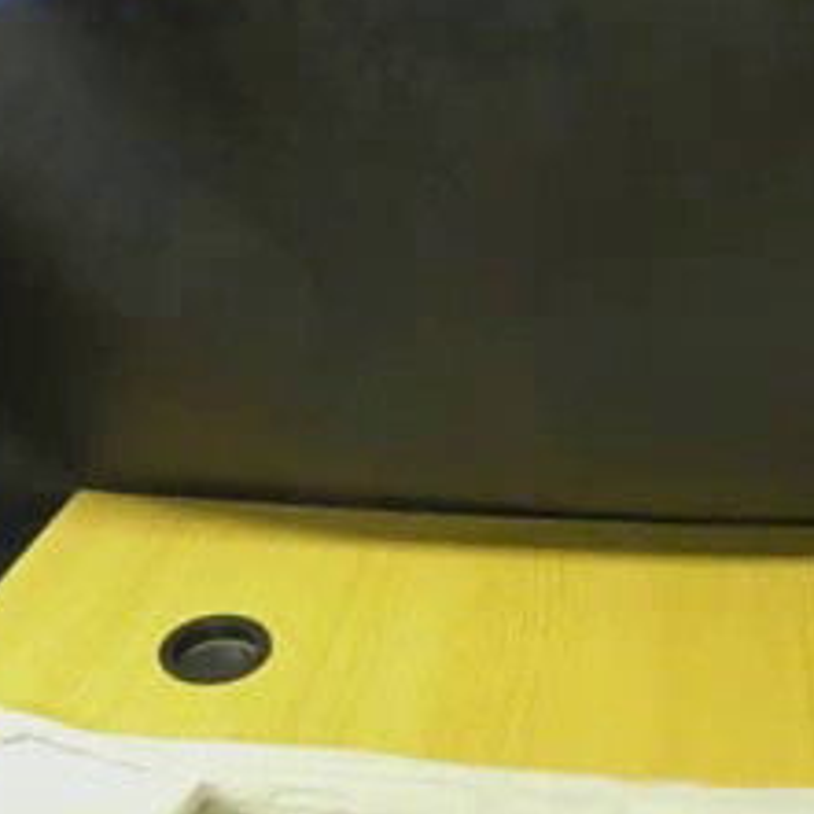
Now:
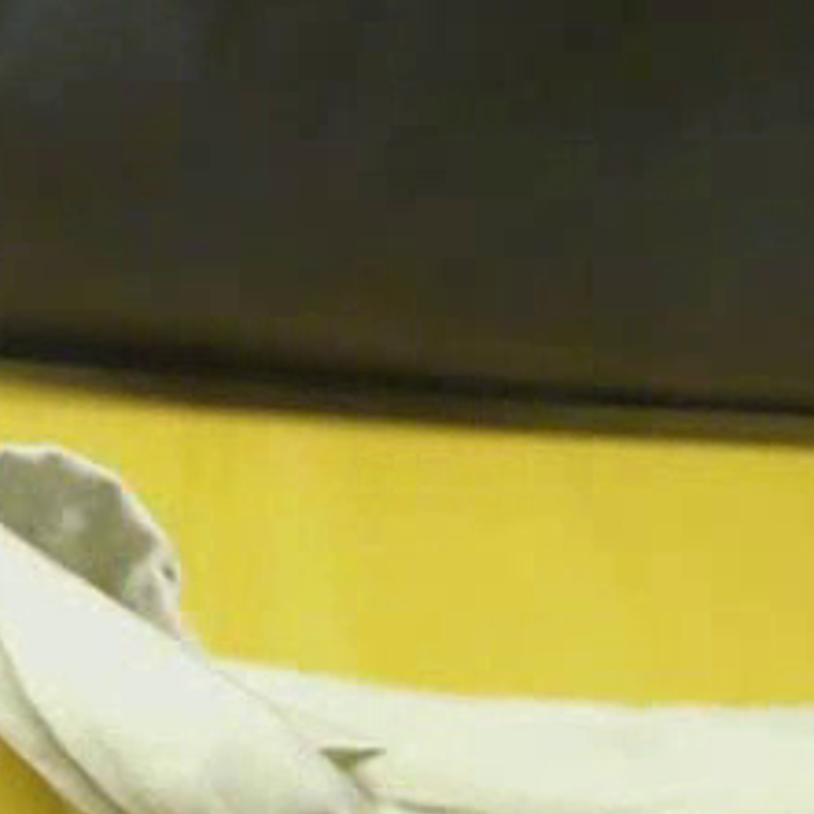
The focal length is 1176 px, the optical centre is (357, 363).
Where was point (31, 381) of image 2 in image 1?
[256, 521]
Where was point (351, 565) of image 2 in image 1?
[457, 689]
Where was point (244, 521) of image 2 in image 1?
[385, 651]
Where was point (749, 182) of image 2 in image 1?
[804, 342]
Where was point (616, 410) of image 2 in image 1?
[749, 547]
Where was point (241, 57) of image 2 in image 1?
[343, 287]
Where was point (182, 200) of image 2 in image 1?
[330, 398]
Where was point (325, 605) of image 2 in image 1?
[424, 721]
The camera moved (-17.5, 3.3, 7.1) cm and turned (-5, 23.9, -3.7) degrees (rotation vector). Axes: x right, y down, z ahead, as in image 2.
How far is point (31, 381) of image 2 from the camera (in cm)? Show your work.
Match in image 1: (256, 521)
Lens distortion: too large to triangulate
Depth ≈ 49.9 cm
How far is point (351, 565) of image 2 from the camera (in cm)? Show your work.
Match in image 1: (457, 689)
Lens distortion: too large to triangulate
Depth ≈ 42.2 cm
